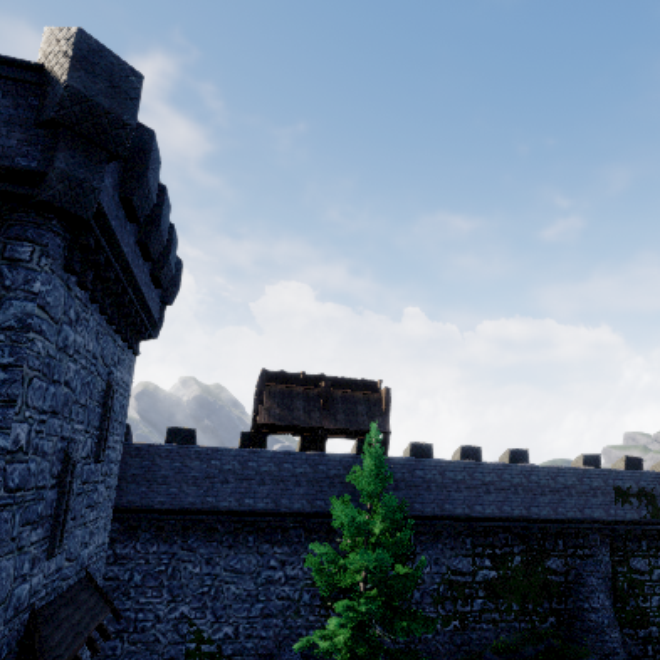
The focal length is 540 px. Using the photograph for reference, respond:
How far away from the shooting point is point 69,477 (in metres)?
12.4

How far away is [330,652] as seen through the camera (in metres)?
14.2

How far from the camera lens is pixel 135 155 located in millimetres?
12971

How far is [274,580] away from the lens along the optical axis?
22562 millimetres

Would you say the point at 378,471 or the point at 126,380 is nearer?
the point at 378,471

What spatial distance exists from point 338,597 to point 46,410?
16.6m

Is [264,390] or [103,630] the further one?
[264,390]

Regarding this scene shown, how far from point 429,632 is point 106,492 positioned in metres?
10.5

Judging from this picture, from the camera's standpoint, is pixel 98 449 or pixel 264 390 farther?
pixel 264 390

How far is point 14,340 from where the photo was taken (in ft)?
32.5

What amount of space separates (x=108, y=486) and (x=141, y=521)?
240 inches

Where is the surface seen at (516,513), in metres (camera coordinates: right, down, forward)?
(9.04, 8.86, 24.53)

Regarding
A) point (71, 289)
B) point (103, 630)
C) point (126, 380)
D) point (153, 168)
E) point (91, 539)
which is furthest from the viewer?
point (126, 380)

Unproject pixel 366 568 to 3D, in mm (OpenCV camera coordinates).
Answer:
(1126, 6874, 15028)

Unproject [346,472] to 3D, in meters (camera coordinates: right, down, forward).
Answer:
(0.87, 6.43, 23.69)

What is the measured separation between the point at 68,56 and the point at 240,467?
16.6 metres

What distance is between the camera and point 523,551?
24.6 metres

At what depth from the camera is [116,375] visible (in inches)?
658

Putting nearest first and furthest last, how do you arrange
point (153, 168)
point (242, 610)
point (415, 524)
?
1. point (153, 168)
2. point (242, 610)
3. point (415, 524)

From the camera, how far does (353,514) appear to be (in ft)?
51.4

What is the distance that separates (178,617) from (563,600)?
1758 cm

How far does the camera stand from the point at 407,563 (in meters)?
23.6

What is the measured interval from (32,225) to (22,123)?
177 centimetres
